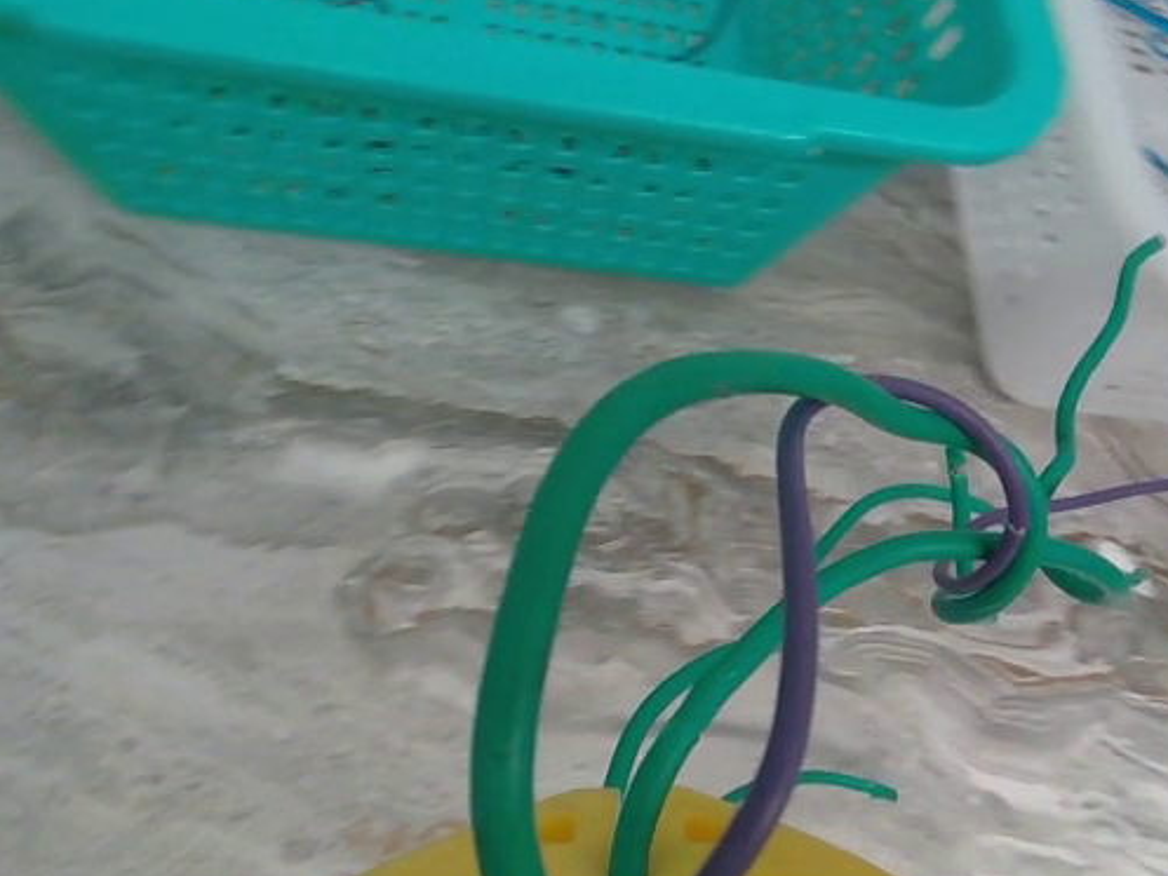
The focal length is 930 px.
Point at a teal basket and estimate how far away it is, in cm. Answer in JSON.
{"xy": [654, 104], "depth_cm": 17.1}
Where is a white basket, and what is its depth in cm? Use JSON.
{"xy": [1051, 233], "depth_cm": 23.5}
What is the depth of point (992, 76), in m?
0.20
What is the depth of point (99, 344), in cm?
24.2
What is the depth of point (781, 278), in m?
0.30
